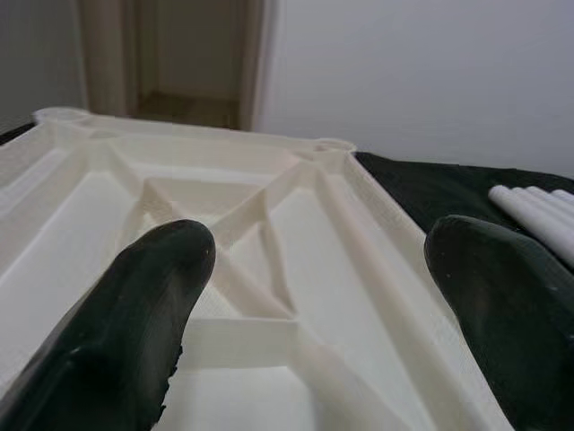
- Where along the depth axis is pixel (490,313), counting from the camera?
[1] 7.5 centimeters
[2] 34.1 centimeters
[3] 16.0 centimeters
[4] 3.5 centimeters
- 1
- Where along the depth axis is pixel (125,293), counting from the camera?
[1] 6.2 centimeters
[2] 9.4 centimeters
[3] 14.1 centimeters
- 1
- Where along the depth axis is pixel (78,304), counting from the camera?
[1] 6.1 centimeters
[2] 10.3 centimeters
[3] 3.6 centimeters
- 1
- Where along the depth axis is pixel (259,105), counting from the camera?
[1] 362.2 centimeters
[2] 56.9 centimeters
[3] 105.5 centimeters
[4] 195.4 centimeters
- 2
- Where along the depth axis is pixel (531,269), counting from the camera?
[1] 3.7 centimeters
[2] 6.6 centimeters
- 2
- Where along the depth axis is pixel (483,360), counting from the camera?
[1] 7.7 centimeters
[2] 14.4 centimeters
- 1
